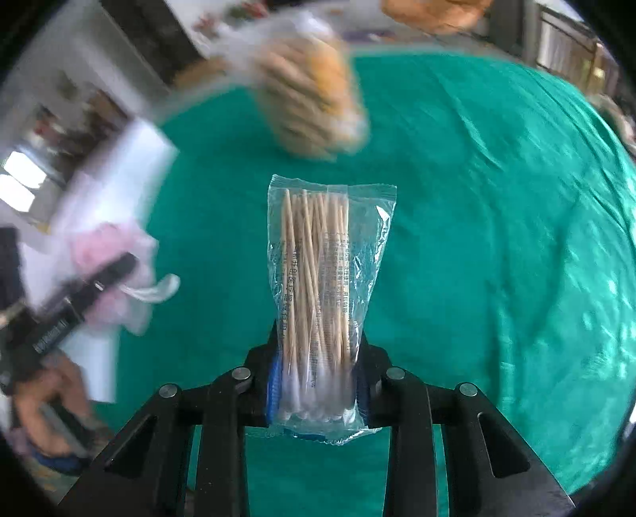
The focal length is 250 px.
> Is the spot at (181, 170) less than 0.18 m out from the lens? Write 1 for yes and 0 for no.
0
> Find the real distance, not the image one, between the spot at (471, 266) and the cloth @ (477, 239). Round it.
Around 0.03 m.
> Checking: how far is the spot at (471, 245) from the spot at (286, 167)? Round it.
Around 0.25 m.
